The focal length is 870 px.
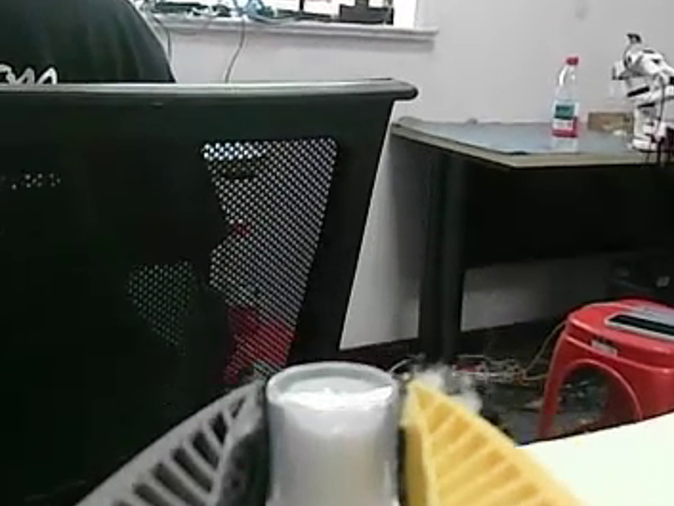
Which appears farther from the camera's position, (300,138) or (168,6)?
(168,6)

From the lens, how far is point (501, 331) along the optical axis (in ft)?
7.318

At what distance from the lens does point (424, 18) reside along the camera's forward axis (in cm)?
221.1

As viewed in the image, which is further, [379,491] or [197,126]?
[197,126]

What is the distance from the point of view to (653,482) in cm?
36.6

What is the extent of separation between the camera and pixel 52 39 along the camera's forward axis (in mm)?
612

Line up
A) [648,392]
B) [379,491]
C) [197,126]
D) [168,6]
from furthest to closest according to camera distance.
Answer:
[168,6] > [648,392] > [197,126] > [379,491]

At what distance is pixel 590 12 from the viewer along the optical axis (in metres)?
2.410

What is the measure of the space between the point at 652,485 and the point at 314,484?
0.283 m

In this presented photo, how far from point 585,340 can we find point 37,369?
1180 mm

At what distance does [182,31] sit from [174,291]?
162.5 cm

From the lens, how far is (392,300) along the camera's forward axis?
223.2 cm

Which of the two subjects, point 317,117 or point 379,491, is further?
point 317,117

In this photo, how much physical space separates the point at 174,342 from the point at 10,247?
10.2 cm

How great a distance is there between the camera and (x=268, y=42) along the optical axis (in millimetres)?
2054

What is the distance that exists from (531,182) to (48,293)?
183.5 cm

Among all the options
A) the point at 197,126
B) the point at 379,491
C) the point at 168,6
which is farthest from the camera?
the point at 168,6

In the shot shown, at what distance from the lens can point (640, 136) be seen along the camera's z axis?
77.48 inches

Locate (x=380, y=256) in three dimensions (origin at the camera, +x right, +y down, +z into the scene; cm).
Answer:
(11.2, 1.0, 218.4)

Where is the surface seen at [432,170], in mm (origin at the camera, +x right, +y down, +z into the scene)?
(237, -204, 2128)

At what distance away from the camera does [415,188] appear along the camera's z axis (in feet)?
7.099

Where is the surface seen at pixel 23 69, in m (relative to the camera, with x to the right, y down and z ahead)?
(-0.219, -0.128, 0.602)

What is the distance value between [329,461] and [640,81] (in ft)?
7.105
